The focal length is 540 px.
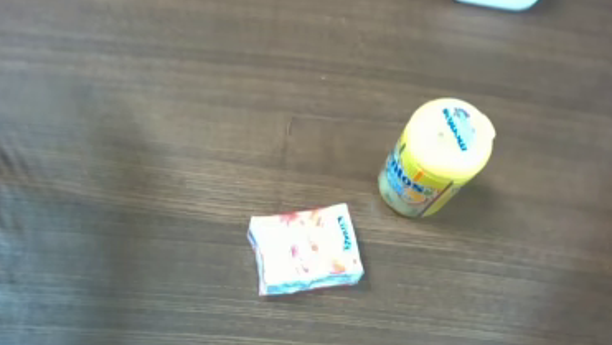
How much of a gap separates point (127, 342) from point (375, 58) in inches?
12.37

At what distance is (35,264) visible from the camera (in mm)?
362

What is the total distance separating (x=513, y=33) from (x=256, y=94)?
0.262 m

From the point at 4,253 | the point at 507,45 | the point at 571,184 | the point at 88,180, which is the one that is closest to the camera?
the point at 4,253

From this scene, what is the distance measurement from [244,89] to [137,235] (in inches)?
5.95

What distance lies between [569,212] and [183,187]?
1.038 feet

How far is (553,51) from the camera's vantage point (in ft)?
1.724

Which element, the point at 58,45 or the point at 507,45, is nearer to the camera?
the point at 58,45

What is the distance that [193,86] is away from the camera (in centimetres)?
44.7

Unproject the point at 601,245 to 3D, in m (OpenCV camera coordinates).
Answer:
(0.242, 0.060, 0.439)

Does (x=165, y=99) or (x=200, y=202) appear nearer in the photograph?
(x=200, y=202)

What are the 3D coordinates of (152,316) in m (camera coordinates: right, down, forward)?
(-0.106, 0.099, 0.359)

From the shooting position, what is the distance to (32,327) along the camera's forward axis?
343mm

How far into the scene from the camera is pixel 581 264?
42.8cm

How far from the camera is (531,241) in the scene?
0.430 m

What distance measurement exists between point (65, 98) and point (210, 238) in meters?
0.165

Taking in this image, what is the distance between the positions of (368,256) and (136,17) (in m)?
0.285

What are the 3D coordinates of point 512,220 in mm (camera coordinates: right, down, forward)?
(167, 39, 437)

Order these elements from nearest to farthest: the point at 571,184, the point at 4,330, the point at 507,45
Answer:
the point at 4,330
the point at 571,184
the point at 507,45

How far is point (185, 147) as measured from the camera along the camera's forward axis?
0.420 meters

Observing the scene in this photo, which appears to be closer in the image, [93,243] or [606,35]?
[93,243]

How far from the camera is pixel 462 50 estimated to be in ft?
1.670

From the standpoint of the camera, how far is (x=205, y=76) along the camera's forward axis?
45.3 centimetres
